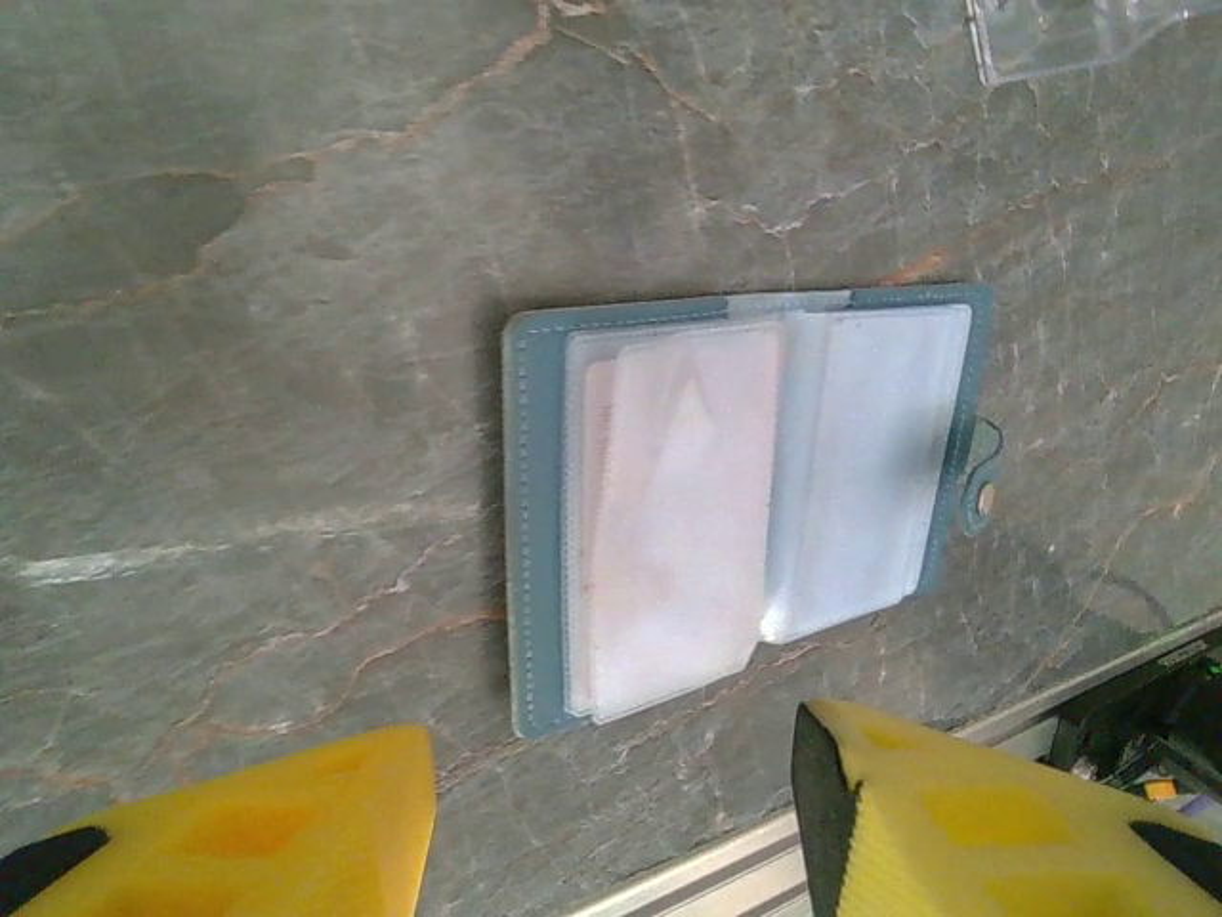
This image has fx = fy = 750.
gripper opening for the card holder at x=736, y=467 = 9.2 centimeters
